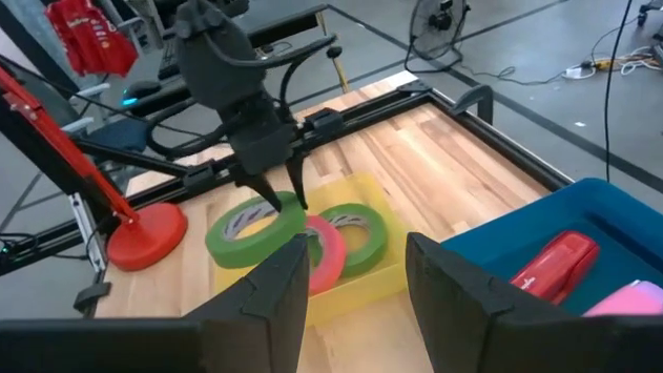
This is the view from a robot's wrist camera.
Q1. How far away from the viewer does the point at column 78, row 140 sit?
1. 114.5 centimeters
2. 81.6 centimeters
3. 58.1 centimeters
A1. 3

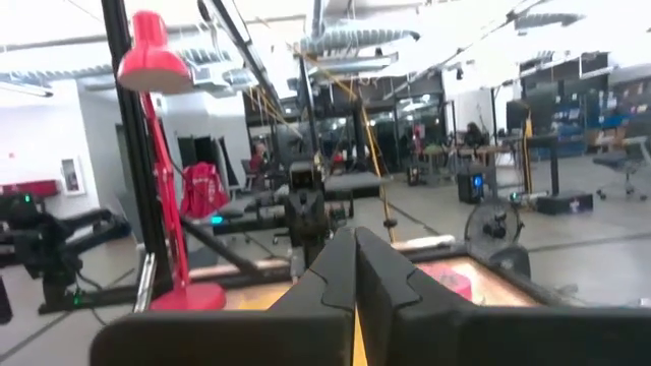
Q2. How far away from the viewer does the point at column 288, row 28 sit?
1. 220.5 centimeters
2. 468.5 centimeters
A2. 2

